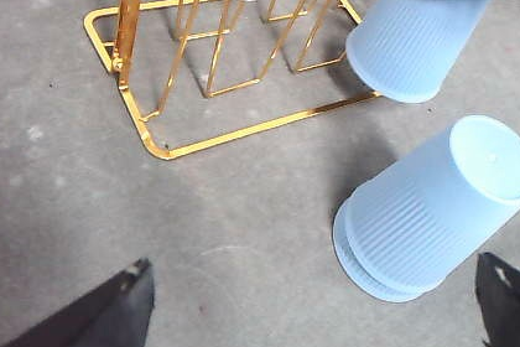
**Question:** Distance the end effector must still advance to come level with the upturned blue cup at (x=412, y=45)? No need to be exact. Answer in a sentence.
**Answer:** The axial distance from the jaws to the upturned blue cup at (x=412, y=45) is 28 centimeters.

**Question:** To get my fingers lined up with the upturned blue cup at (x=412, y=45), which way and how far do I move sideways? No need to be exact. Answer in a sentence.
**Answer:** The TCP must translate sideways to align with the upturned blue cup at (x=412, y=45), by 6 centimeters right.

